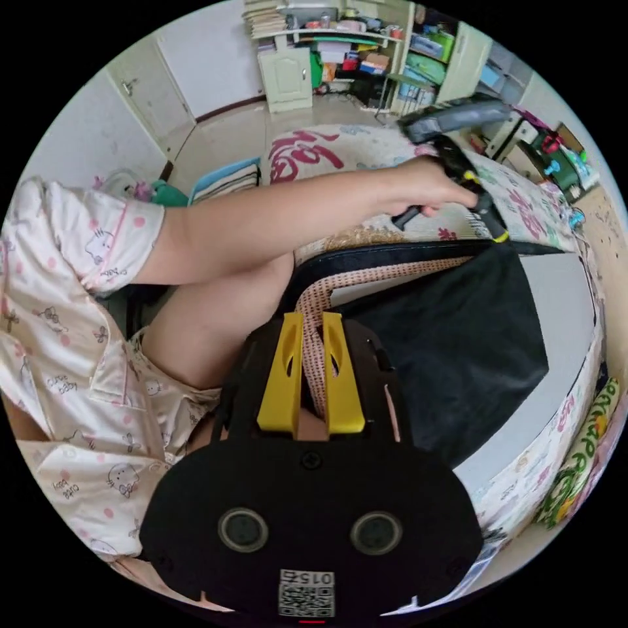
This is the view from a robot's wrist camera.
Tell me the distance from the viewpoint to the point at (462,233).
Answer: Somewhere near 0.275 m.
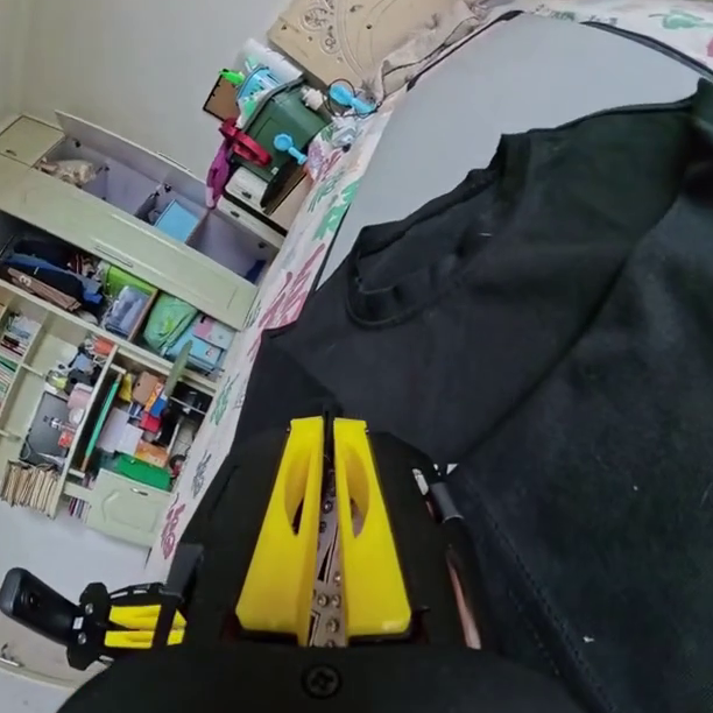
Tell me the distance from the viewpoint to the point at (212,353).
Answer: Somewhere near 2.785 m.
